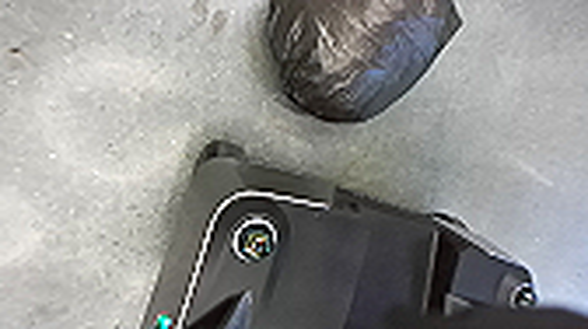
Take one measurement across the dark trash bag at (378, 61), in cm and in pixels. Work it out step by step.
Actual size: about 26.4 cm
Edges: (278, 61), (432, 61)
Size in pixels = 432 - 278 = 154 px
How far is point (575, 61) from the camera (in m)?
1.003
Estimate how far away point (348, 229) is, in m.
0.448
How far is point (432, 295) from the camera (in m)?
0.560
